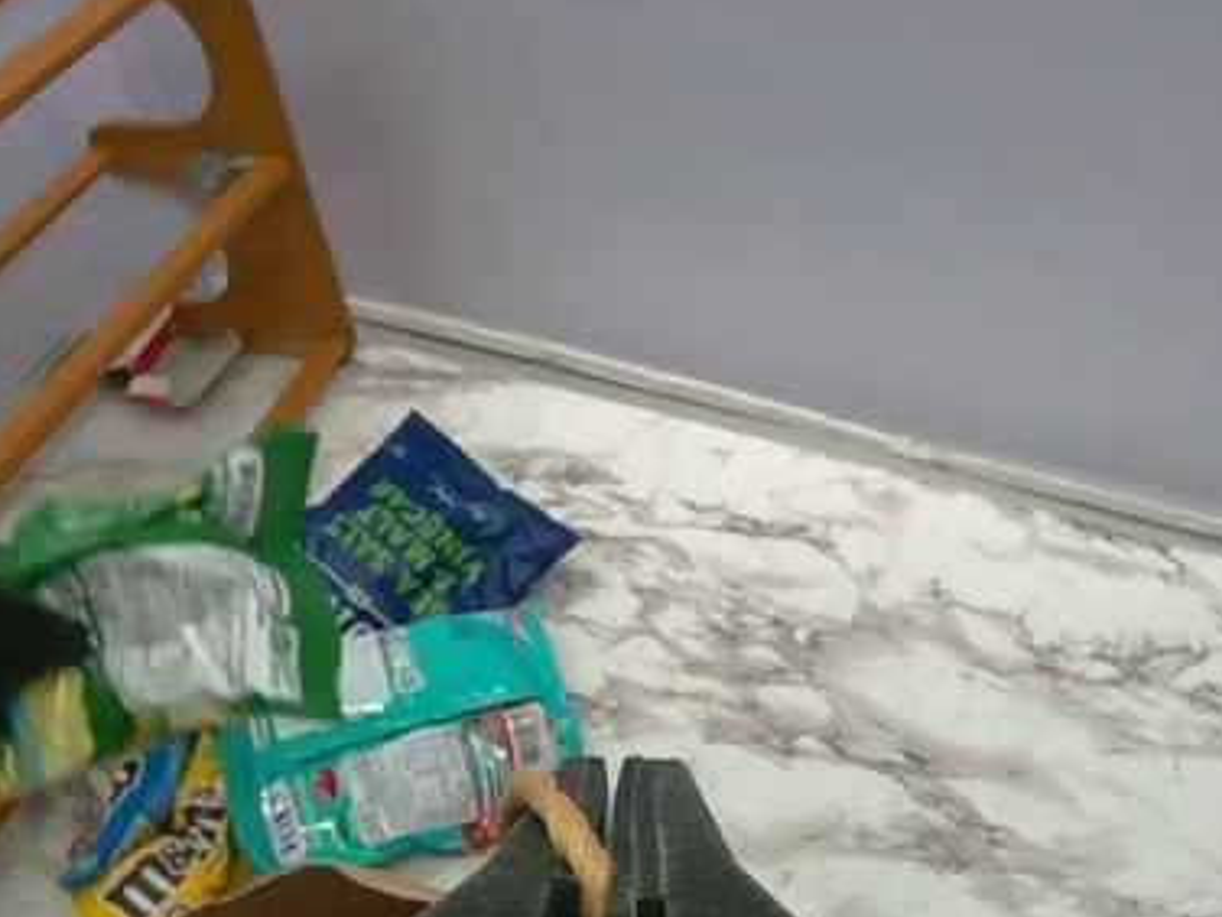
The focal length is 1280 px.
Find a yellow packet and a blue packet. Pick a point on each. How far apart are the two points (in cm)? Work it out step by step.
Yellow packet: at (173, 873), depth ≈ 59.2 cm
Blue packet: at (420, 534), depth ≈ 69.5 cm
Offset across the image ≈ 18.9 cm
Depth offset = 69.5 - 59.2 = 10.3 cm
Total distance = sqrt(offset across the image^2 + depth offset^2) = sqrt(18.9^2 + 10.3^2) = 21.5 cm
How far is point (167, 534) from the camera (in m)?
0.446
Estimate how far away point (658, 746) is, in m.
0.652
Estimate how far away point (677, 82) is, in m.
0.710
